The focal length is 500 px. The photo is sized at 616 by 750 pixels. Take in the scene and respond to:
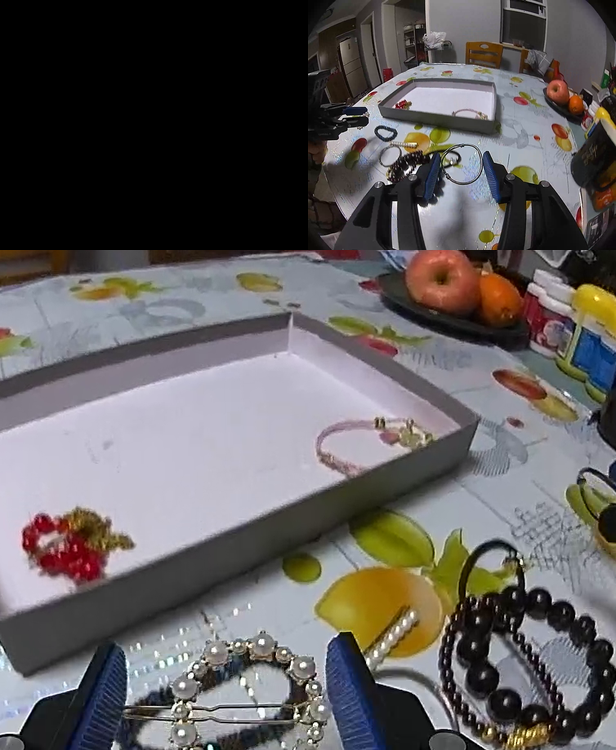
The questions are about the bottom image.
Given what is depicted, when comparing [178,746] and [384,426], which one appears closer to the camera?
[178,746]

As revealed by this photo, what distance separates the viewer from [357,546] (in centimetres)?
25.5

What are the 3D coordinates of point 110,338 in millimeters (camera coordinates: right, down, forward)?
(-178, -153, 423)

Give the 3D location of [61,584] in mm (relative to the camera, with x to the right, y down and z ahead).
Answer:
(-108, 37, 201)

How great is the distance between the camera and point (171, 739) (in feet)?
0.53

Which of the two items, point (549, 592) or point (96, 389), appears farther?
point (96, 389)

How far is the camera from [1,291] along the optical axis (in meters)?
0.51

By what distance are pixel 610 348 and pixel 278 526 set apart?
45.6cm

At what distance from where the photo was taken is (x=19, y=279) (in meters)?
1.00

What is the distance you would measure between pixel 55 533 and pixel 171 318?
32.7 centimetres

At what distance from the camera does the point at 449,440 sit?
0.29 meters

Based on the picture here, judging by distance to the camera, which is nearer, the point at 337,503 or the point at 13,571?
the point at 13,571

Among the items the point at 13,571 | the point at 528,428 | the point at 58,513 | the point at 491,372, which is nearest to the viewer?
the point at 13,571

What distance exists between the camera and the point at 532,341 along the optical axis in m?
0.57

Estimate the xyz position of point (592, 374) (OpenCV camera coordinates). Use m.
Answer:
(0.327, -0.144, 0.495)

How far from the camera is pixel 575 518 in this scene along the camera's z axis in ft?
1.01

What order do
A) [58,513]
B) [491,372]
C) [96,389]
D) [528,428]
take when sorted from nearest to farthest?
[58,513] → [96,389] → [528,428] → [491,372]

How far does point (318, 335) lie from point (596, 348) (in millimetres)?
334

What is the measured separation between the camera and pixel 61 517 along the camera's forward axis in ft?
0.73

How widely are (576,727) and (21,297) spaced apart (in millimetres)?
656

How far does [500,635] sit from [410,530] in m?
0.08

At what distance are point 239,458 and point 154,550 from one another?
89 millimetres

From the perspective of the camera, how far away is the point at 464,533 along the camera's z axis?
0.906 feet
